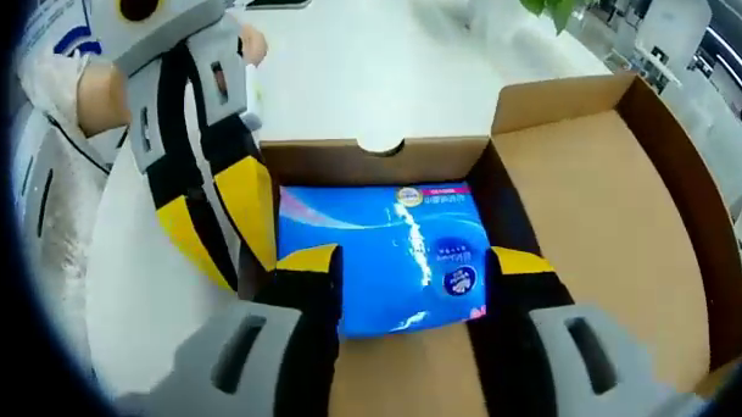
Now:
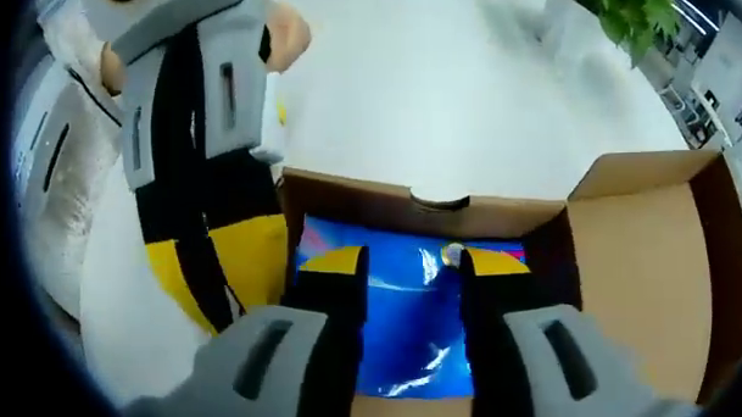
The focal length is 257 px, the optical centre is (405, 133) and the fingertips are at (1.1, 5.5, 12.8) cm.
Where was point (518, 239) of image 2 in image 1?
[463, 178]
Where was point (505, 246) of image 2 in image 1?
[452, 186]
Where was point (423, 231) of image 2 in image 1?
[379, 181]
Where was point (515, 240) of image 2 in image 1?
[461, 180]
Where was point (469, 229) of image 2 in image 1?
[415, 171]
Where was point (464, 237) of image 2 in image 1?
[415, 181]
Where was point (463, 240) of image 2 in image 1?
[415, 184]
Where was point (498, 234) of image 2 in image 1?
[444, 175]
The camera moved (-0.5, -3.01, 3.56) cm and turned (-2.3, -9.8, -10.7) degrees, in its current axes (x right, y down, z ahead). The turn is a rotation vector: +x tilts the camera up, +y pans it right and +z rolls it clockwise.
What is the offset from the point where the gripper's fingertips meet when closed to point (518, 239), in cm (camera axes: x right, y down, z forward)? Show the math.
Same point in image 1: (463, 178)
Lens distortion: too large to triangulate
Depth ≈ 14.5 cm
Right of the camera ≈ 7.3 cm
Down from the camera ≈ 6.9 cm
From the fingertips = (right, down, depth) − fingertips = (7.3, 6.9, 14.5) − (1.1, 5.5, 12.8) = (6.2, 1.4, 1.7) cm
Would the fingertips close on that exact spot? no
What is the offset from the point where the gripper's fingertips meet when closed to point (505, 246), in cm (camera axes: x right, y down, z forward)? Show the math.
Same point in image 1: (452, 186)
Lens distortion: too large to triangulate
Depth ≈ 13.9 cm
Right of the camera ≈ 6.2 cm
Down from the camera ≈ 7.0 cm
From the fingertips = (right, down, depth) − fingertips = (6.2, 7.0, 13.9) − (1.1, 5.5, 12.8) = (5.1, 1.5, 1.1) cm
Would the fingertips close on that exact spot? no
